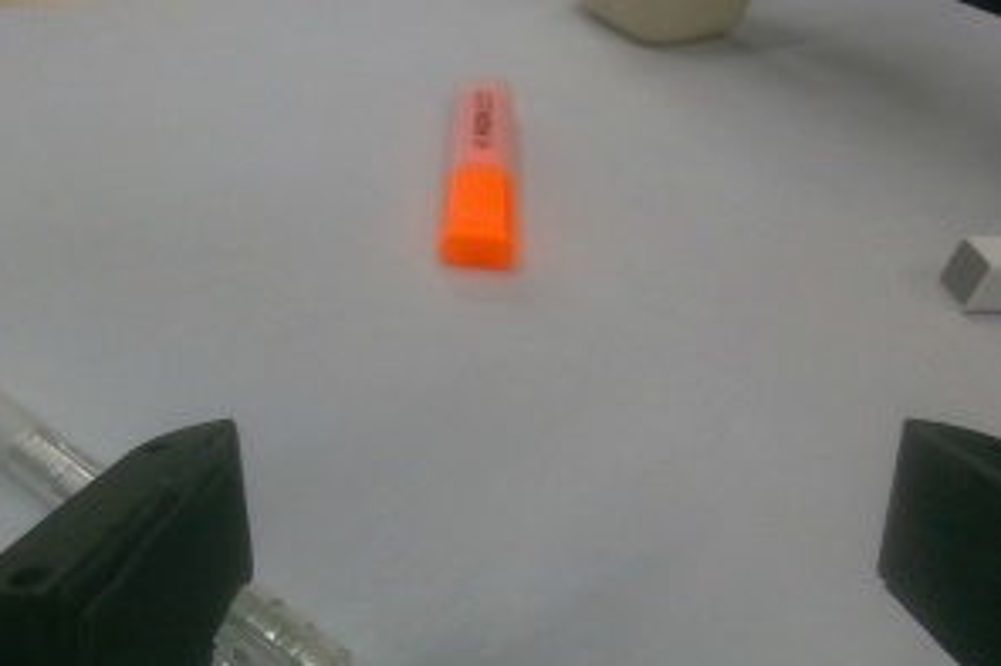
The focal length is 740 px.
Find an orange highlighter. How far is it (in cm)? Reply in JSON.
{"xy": [475, 231], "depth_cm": 22.6}
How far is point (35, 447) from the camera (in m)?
0.160
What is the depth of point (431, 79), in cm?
32.7
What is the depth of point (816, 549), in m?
0.172
